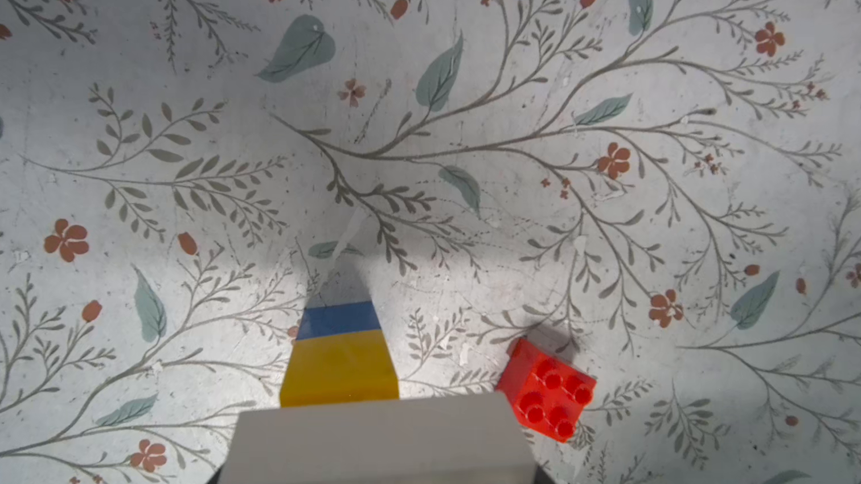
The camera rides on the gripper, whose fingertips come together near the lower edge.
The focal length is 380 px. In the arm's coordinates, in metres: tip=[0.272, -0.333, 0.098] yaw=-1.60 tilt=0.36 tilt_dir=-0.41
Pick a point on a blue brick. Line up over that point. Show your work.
Blue brick: at (340, 312)
Spot straight below the gripper: (375, 474)
Error right in the image ≈ -0.006 m
Error up in the image ≈ 0.018 m
Image right, in the arm's axes = (cos(yaw), sin(yaw)) = (cos(-1.60), sin(-1.60)) = (-0.029, -1.000)
Image up, in the arm's axes = (-sin(yaw), cos(yaw)) = (1.000, -0.029)
Move = error right × image right + error up × image up = -0.006 × (-0.029, -1.000) + 0.018 × (1.000, -0.029) = (0.018, 0.005) m
New position = tip + move = (0.272, -0.333) + (0.018, 0.005) = (0.290, -0.328) m
Length of the move = √(0.018² + 0.005²) = 0.019 m
Already lined up (within 0.02 m)? 0.019 < 0.02, so yes
